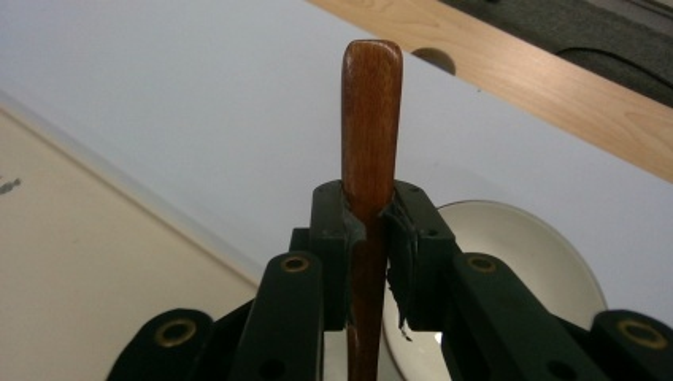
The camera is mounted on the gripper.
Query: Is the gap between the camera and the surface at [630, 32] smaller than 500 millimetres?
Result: No.
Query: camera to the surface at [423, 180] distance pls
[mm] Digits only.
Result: 278
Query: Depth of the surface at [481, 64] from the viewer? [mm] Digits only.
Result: 344
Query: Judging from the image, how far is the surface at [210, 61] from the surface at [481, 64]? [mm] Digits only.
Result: 263
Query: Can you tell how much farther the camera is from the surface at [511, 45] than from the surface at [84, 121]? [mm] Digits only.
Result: 63
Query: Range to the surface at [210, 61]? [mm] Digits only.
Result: 316
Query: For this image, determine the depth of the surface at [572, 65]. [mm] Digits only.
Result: 346
